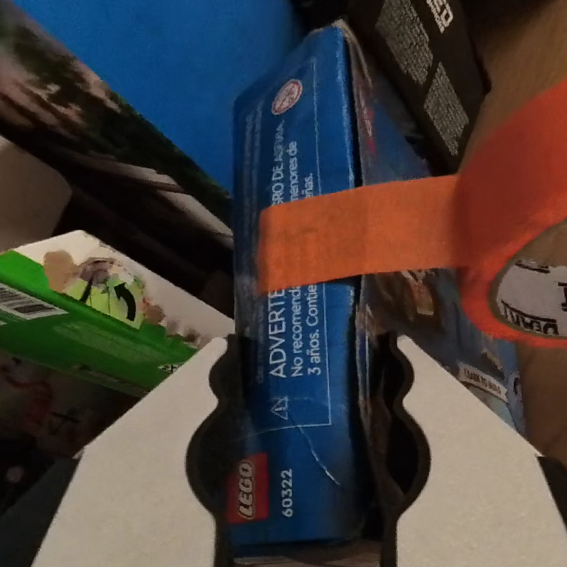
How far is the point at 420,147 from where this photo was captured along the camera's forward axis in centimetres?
30.8

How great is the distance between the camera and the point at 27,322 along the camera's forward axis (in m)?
0.227

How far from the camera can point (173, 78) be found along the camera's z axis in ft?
0.680

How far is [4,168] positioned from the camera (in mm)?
255

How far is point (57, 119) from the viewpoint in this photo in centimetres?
23.6
